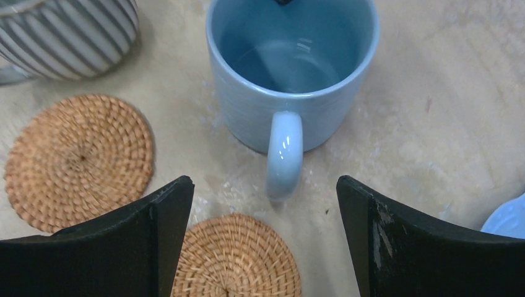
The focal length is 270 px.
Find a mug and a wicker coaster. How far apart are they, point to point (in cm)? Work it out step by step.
Mug: at (292, 51), depth ≈ 21.0 cm
Wicker coaster: at (79, 166), depth ≈ 19.8 cm
Gap in the image plane ≈ 18.3 cm
Depth gap = 21.0 - 19.8 = 1.2 cm
Distance = √(gap in the image plane² + depth gap²) = √(18.3² + 1.2²) = 18.3 cm
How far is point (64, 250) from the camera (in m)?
0.055
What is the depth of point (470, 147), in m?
0.211
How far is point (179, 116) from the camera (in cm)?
21.5
